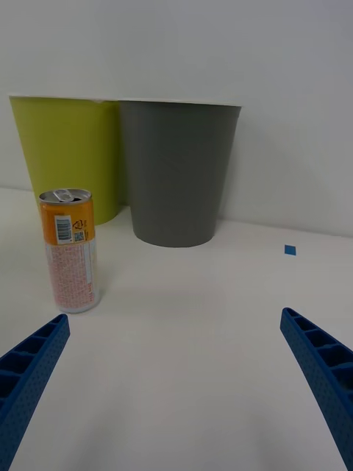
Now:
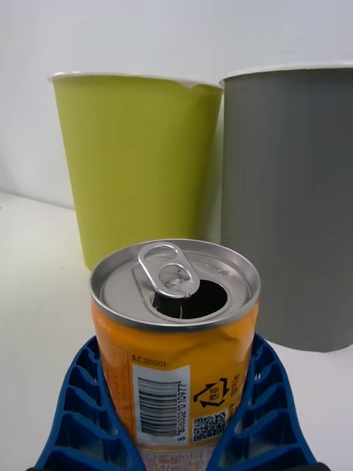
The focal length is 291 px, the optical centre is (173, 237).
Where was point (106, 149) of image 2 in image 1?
[51, 140]
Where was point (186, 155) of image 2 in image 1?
[102, 143]
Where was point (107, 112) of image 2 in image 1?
[50, 119]
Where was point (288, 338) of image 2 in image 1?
[167, 242]
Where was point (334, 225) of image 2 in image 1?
[175, 175]
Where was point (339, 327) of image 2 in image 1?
[192, 232]
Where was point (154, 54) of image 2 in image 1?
[77, 71]
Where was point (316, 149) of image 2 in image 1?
[160, 138]
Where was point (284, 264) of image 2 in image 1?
[157, 199]
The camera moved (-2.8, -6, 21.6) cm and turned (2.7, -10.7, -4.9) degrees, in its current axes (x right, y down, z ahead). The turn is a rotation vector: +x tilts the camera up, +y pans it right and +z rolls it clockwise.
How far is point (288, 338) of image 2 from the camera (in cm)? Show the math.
Match in image 1: (167, 242)
Lens distortion: small
With the camera's turn undone = (167, 242) rotated by (-2.7, 10.7, 4.9) degrees = (221, 258)
Parallax in y = 258 - 338 = -80 px
Pixels from centre = 258 - 237 = 21 px
Depth = (focal length × move down - pixels from centre × move ahead) / parallax = (291 × (-6) - 21 × 21.6) / (-80) = (-1746 - 453.6) / (-80) = -2199.6 / (-80) = 27.5 cm
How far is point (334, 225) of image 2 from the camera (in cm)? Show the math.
Match in image 1: (175, 175)
Lens distortion: small
With the camera's turn undone = (175, 175) rotated by (-2.7, 10.7, 4.9) degrees = (235, 191)
Parallax in x = 235 - 334 = -99 px
Pixels from centre = 235 - 173 = 62 px
Depth = (focal length × move right - pixels from centre × move ahead) / parallax = (291 × (-2.8) - 62 × 21.6) / (-99) = (-814.8 - 1339.2) / (-99) = -2154 / (-99) = 21.8 cm
